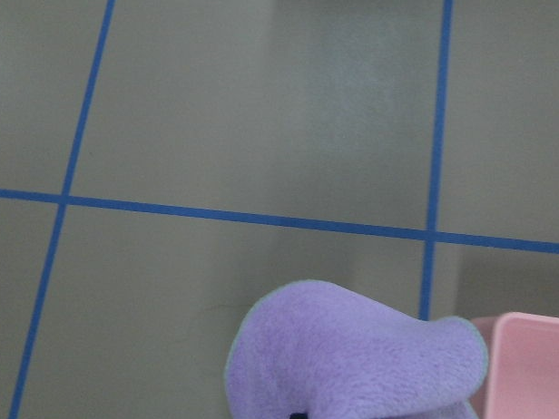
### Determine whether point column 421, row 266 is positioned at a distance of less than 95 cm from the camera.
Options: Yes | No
Yes

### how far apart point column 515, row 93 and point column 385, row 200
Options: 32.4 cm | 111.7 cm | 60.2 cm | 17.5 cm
17.5 cm

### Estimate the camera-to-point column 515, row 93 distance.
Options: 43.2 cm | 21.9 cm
43.2 cm

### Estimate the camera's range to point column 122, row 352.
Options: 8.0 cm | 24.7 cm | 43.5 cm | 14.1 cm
43.5 cm

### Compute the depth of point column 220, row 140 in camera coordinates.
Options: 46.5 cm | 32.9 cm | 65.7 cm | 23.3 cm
46.5 cm

